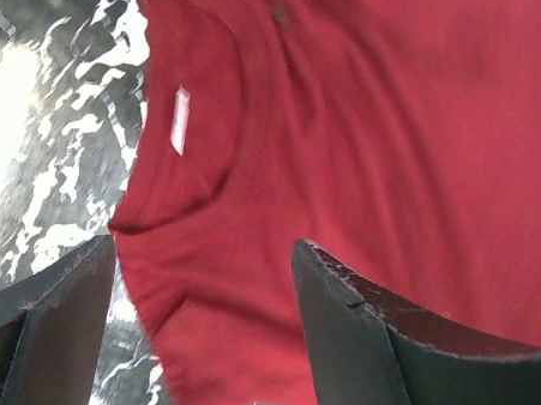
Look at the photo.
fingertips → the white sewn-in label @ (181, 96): 16.8cm
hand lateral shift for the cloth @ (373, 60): 10.2cm to the right
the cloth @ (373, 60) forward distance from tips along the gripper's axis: 16.5cm
